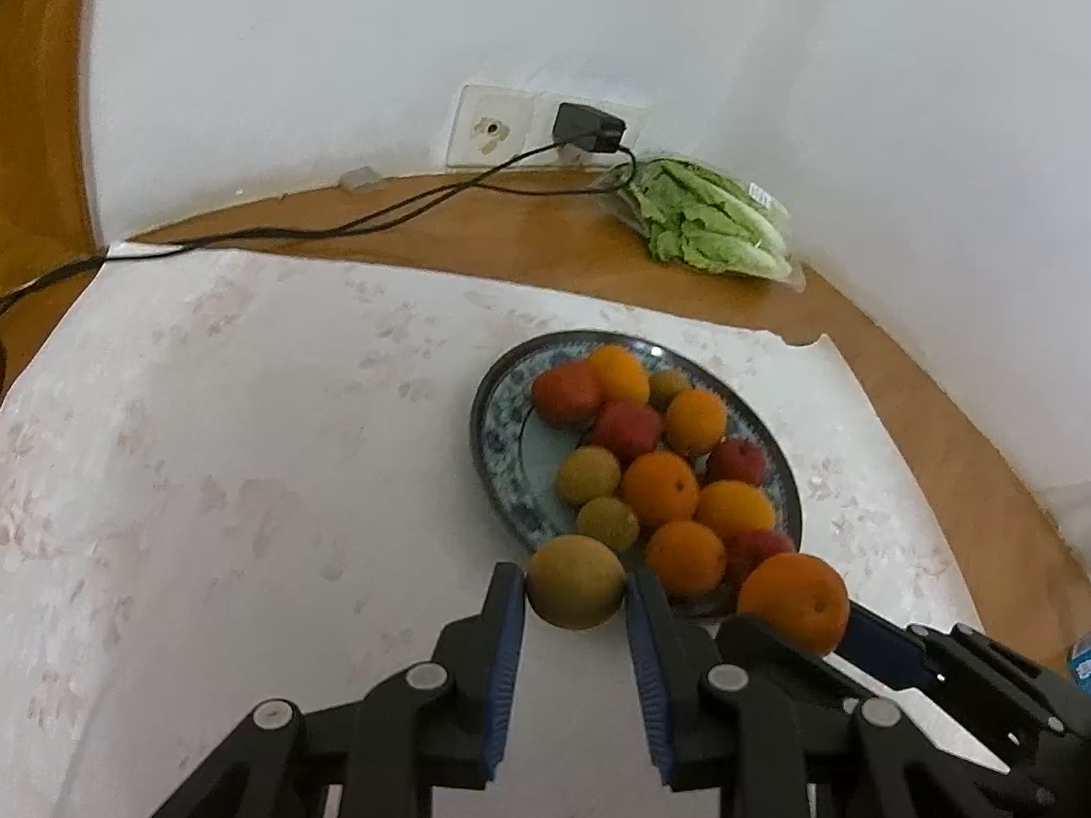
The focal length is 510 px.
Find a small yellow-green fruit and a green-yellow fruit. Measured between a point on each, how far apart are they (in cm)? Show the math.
Small yellow-green fruit: pixel (588, 475), depth ≈ 21.3 cm
Green-yellow fruit: pixel (574, 577), depth ≈ 11.6 cm
Difference in the image plane ≈ 2.0 cm
Depth difference = 21.3 - 11.6 = 9.7 cm
Distance = √(difference in the image plane² + depth difference²) = √(2.0² + 9.7²) = 9.9 cm
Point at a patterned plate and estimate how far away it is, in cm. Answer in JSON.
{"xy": [518, 453], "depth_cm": 23.3}
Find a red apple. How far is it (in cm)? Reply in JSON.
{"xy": [736, 460], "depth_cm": 24.0}
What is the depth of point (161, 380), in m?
0.194
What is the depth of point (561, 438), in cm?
24.8
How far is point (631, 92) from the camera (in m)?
0.503
